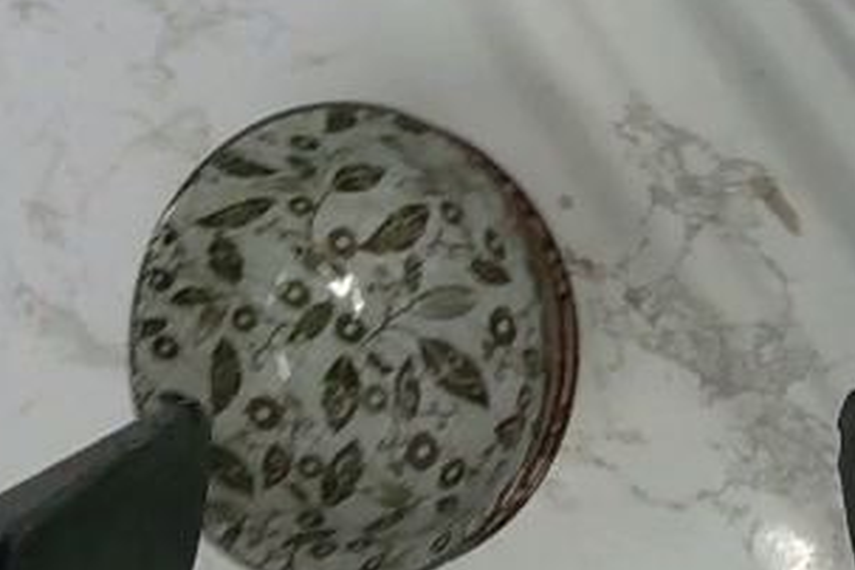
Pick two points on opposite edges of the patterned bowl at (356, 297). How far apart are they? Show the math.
True span: about 11.7 cm
Opposite edges: (240, 133), (470, 548)
Span in the image = sqrt((470 - 240)^2 + (548 - 133)^2) = 474 px
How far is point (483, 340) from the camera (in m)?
0.299
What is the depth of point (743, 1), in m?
0.309
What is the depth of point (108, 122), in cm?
38.4
